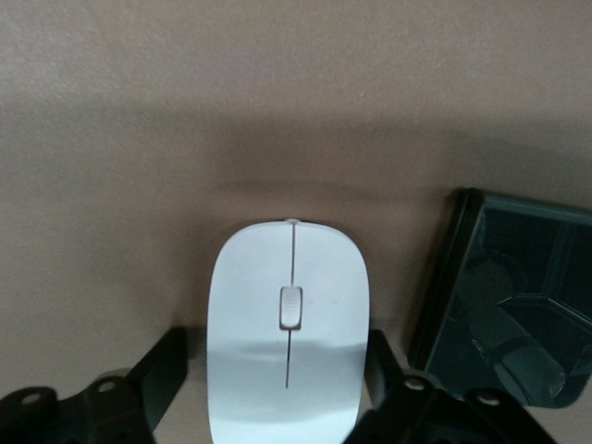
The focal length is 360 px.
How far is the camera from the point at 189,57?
112 millimetres

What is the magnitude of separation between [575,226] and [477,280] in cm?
3.9

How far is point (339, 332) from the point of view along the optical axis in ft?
0.41

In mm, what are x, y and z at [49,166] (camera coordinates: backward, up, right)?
(-120, 20, -84)

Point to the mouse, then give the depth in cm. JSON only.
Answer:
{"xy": [289, 333], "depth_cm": 12.4}

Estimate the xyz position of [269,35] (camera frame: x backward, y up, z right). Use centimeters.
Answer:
(-11.1, 6.0, -0.9)

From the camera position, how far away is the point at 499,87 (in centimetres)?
12.0

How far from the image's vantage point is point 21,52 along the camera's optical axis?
4.31 inches

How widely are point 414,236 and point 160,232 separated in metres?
0.09

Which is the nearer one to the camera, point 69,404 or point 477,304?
point 69,404

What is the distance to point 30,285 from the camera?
0.432ft

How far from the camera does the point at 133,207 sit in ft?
0.41

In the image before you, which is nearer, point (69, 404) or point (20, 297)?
point (69, 404)

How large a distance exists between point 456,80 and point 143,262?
0.414 ft

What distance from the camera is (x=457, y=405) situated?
11.0cm

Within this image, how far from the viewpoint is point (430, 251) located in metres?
0.14

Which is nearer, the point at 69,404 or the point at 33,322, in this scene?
the point at 69,404

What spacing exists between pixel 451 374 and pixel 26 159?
0.17 metres
